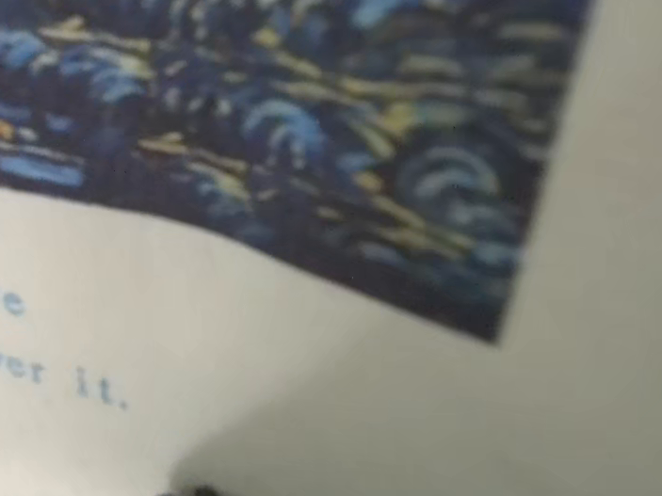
Work out how far the spot at (x=50, y=133) is from the camera's viewpoint. Around 0.068 meters.
Work out how far the spot at (x=21, y=16) is from the camera's viewpoint. Around 0.060 meters.
Work out how far the spot at (x=80, y=194) is from the camera's viewpoint. Around 0.072 meters.
Work out how far the spot at (x=314, y=134) is from the camera's viewpoint. Around 0.065 meters.
